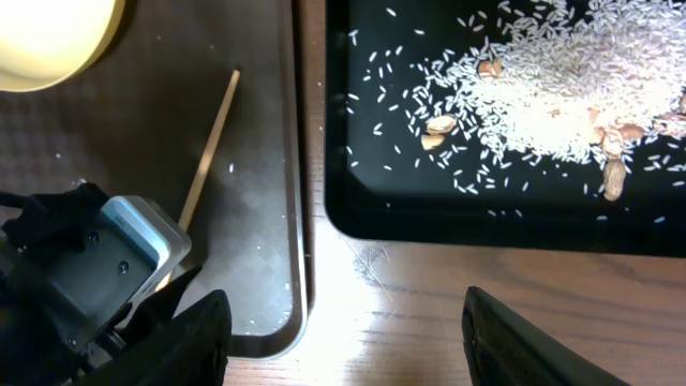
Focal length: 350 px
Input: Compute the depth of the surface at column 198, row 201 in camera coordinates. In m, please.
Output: Approx. 0.277 m
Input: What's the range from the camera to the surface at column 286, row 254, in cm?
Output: Approx. 27.7 cm
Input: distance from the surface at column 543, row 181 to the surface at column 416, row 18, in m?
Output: Approx. 0.142 m
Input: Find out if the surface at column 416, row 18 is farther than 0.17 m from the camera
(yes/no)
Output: Yes
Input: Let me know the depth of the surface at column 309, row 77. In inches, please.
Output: Approx. 9.8 in
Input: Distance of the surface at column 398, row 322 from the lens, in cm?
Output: Approx. 28.1 cm
